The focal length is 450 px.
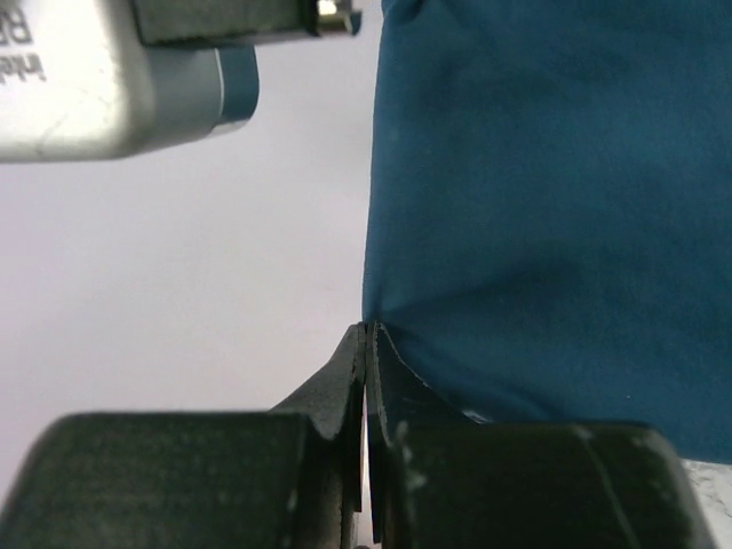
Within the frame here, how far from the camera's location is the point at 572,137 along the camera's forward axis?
190mm

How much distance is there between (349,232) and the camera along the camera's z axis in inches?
19.00

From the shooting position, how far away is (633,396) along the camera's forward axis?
17.9cm

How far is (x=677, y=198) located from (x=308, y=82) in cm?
35.5

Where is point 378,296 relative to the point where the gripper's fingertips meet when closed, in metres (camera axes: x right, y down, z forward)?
(0.004, -0.011, 0.015)

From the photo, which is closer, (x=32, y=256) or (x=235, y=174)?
(x=32, y=256)

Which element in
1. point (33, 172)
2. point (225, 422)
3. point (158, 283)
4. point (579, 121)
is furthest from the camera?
point (158, 283)

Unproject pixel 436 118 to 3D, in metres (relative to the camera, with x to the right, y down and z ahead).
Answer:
(0.026, -0.064, 0.182)

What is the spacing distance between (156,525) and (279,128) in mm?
440

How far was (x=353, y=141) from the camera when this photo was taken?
47.1cm

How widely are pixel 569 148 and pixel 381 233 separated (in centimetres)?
9.1

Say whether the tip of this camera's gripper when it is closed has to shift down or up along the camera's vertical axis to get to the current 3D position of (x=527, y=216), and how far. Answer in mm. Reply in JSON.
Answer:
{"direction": "up", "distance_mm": 43}

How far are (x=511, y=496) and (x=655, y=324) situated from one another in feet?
0.612

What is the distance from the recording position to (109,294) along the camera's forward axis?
38.1cm

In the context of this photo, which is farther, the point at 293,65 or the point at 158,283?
the point at 293,65

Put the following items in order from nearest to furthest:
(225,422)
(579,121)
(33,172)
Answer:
(225,422) → (579,121) → (33,172)

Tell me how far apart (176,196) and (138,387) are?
0.576ft

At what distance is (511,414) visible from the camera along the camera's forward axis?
6.74 inches

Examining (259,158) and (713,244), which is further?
(259,158)

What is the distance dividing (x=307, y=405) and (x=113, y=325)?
372 millimetres

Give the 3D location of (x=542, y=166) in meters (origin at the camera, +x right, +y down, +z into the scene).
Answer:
(0.071, -0.046, 0.187)

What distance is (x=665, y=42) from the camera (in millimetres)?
189

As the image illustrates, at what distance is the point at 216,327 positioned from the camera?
0.430 meters

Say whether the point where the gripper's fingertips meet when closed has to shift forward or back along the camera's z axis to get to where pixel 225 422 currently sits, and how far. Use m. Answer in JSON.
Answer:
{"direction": "back", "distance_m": 0.115}

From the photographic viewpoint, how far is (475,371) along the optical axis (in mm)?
171

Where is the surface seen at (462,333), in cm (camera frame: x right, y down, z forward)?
(3.4, 2.2, 17.1)

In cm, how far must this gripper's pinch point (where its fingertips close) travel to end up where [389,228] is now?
4.3
